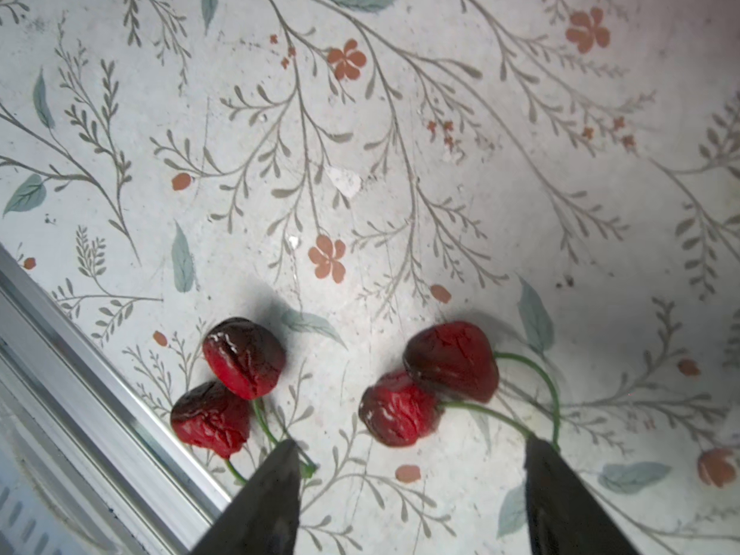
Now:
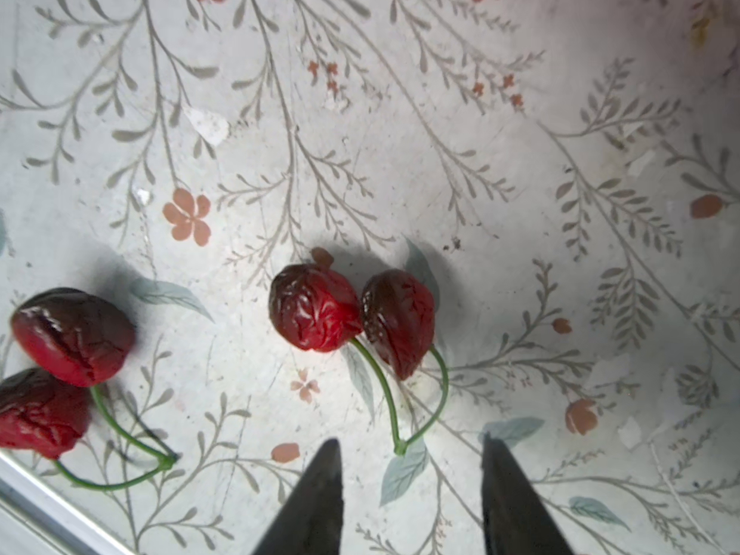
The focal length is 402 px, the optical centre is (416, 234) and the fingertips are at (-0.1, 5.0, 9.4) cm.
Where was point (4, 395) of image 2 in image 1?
[194, 402]
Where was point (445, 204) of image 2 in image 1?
[557, 244]
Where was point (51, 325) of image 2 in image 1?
[230, 348]
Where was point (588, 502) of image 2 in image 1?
out of view
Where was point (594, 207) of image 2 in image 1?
[720, 243]
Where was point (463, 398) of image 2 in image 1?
[581, 436]
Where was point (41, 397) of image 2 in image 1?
[218, 406]
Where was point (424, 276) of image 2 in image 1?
[537, 313]
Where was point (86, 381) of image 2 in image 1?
[250, 395]
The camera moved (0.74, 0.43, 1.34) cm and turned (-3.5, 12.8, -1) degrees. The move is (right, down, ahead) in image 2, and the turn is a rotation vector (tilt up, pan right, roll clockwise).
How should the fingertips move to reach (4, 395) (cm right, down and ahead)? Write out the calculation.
Match in image 1: (194, 402)
Lens distortion: small
With the camera's turn undone = (194, 402) rotated by (3.5, -12.8, 1) degrees = (63, 394)
Parallax in x = 63 - 4 = 59 px
Pixels from centre = 63 - 416 = -353 px
Depth = (focal length * move right - pixels from centre * move ahead) / parallax = (402 * 0.74 - (-353) * 1.34) / 59 = (297.48 - (-473.02)) / 59 = 770.5 / 59 = 13.1 cm
Right of the camera ≈ -13.5 cm
Down from the camera ≈ 5.0 cm
Offset = (right, down, depth) - fingertips = (-13.5, 5.0, 13.1) - (-0.1, 5.0, 9.4) = (-13.4, 0.0, 3.7) cm
Between the fingers? no
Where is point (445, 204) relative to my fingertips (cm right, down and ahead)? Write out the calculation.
Match in image 1: (557, 244)
Lens distortion: small
With the camera's turn undone = (557, 244) rotated by (3.5, -12.8, 1) degrees = (462, 221)
Parallax in x = 462 - 445 = 17 px
Pixels from centre = 462 - 416 = 46 px
Depth = (focal length * move right - pixels from centre * move ahead) / parallax = (402 * 0.74 - 46 * 1.34) / 17 = (297.48 - 61.64) / 17 = 235.84 / 17 = 13.9 cm
Right of the camera = (x - centre x) * depth / focal length = (445 - 416) * 13.9 / 402 = 1.0 cm
Down from the camera = (y - centre y) * depth / focal length = (204 - 234) * 13.9 / 402 = -1.0 cm
Offset = (right, down, depth) - fingertips = (1.0, -1.0, 13.9) - (-0.1, 5.0, 9.4) = (1.1, -6.0, 4.5) cm
Between the fingers? no
